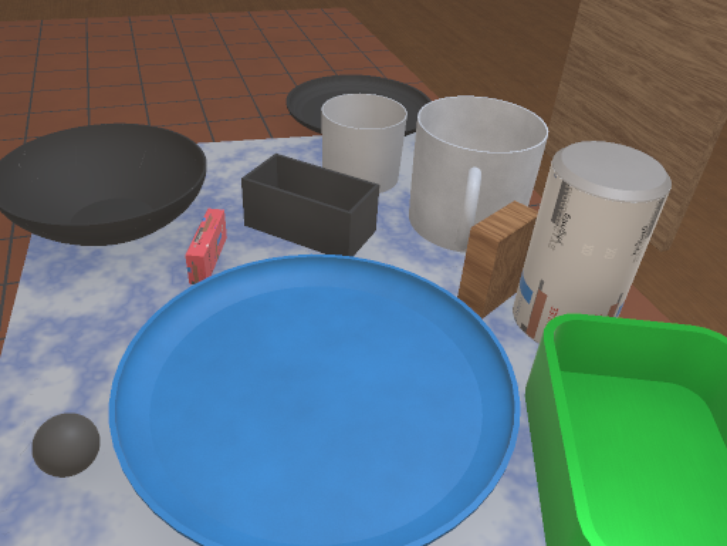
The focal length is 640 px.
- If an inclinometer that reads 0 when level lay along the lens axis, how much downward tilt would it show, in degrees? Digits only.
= 38
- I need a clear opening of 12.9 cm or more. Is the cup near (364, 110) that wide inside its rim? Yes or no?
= No.
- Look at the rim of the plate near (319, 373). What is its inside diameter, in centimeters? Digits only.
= 22.1
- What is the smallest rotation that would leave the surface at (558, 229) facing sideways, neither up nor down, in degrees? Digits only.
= 0
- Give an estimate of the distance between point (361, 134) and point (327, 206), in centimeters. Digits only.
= 9.2
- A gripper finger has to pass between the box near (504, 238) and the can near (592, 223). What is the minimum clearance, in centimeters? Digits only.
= 0.5
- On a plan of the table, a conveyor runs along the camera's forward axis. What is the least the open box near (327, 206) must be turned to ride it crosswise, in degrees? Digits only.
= 27
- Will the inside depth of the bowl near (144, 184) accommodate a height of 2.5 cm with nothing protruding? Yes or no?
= Yes.
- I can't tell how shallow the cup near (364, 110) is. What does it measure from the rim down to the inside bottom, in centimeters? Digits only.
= 5.6
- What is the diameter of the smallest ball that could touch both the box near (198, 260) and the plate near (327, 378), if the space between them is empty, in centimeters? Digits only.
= 1.3
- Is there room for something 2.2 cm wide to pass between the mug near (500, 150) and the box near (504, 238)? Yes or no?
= No.
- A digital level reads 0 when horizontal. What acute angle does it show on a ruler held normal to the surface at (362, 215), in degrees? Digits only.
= 1
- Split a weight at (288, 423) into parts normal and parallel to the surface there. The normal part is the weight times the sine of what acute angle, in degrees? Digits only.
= 90
